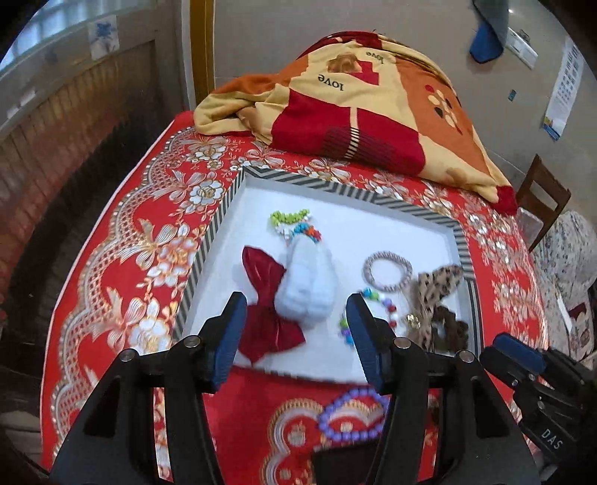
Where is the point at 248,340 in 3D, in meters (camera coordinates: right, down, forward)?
(-0.037, 0.076, 0.170)

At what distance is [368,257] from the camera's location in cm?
26.9

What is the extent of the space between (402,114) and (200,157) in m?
0.387

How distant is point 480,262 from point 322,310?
1.024 ft

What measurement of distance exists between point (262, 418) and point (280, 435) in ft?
0.082

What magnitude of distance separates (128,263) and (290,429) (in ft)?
0.835

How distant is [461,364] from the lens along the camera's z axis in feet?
0.192

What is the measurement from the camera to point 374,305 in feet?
0.776

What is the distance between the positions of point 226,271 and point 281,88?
331 mm

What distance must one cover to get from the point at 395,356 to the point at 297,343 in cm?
14.5

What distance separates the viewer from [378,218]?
0.307 m

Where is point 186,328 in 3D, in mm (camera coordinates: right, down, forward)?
(-101, 77, 185)

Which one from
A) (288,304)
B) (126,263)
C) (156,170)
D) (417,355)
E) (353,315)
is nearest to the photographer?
(417,355)

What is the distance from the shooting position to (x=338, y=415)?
17.2 centimetres

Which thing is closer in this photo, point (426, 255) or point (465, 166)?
point (426, 255)

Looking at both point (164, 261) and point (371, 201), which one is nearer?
point (164, 261)

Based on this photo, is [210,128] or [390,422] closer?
[390,422]

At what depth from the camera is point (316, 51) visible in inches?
17.10

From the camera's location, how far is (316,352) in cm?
20.3

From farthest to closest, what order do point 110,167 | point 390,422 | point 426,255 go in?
point 110,167 → point 426,255 → point 390,422

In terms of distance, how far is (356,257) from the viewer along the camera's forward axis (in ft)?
0.880

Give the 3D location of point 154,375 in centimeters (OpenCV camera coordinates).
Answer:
(-5.1, 4.7, 6.2)

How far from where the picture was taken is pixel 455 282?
21.4 cm
